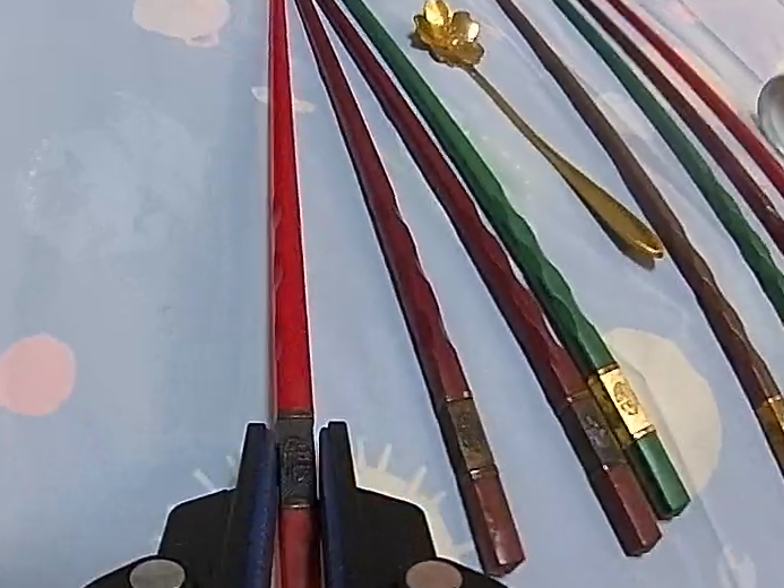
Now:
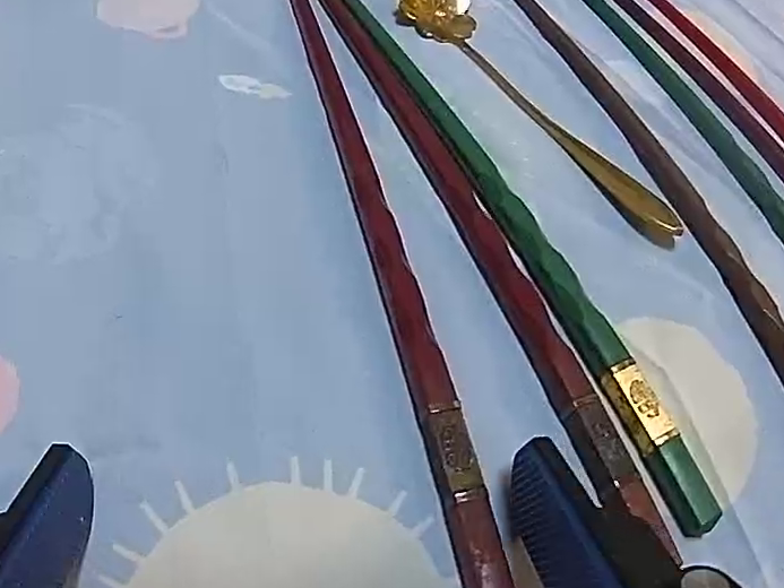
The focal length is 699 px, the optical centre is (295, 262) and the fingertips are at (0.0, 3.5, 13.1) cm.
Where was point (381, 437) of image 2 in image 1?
[404, 421]
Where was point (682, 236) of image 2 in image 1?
[662, 259]
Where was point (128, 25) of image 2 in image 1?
[163, 31]
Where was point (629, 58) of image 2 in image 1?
[621, 91]
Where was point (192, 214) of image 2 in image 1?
[230, 217]
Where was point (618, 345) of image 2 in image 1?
[604, 351]
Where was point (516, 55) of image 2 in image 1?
[520, 84]
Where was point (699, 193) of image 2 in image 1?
[679, 221]
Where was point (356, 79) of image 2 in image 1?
[374, 100]
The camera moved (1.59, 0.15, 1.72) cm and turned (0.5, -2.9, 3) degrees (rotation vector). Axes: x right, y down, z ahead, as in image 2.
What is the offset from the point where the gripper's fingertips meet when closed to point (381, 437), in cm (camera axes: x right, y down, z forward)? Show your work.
Match in image 1: (404, 421)
Lens distortion: small
Without the rotation = (404, 421) rotated by (-0.5, 2.9, -3) degrees = (449, 422)
Shift in x = 449 - 381 = 68 px
Pixels from centre = 449 - 295 = 154 px
Depth = (focal length · move right - pixels from centre · move ahead) / shift = (699 · 1.59 - 154 · 1.72) / 68 = (1111.41 - 264.88) / 68 = 846.53 / 68 = 12.4 cm
Right of the camera = (x - centre x) · depth / focal length = (381 - 295) · 12.4 / 699 = 1.5 cm
Down from the camera = (y - centre y) · depth / focal length = (437 - 262) · 12.4 / 699 = 3.1 cm
From the fingertips = (right, down, depth) - fingertips = (1.5, 3.1, 12.4) - (0.0, 3.5, 13.1) = (1.5, -0.4, -0.7) cm
Between the fingers? yes
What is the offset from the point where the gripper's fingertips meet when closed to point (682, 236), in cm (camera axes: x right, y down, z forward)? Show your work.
Match in image 1: (662, 259)
Lens distortion: too large to triangulate
Depth ≈ 16.3 cm
Right of the camera ≈ 10.1 cm
Down from the camera ≈ -0.7 cm
From the fingertips = (right, down, depth) - fingertips = (10.1, -0.7, 16.3) - (0.0, 3.5, 13.1) = (10.1, -4.2, 3.2) cm
Between the fingers? no
